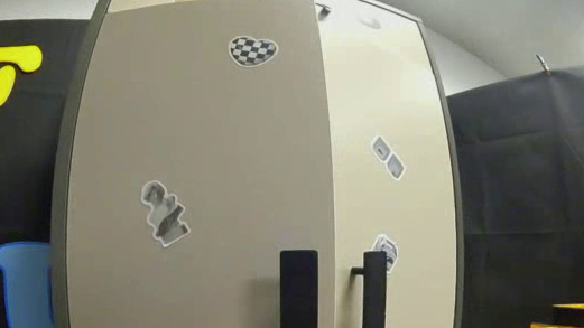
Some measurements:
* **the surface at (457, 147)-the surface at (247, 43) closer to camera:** surface at (247, 43)
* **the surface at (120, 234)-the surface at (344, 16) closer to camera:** surface at (120, 234)
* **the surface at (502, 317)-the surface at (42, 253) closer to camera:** surface at (42, 253)
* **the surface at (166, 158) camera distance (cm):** 33.4
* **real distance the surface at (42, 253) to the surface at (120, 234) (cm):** 56.8
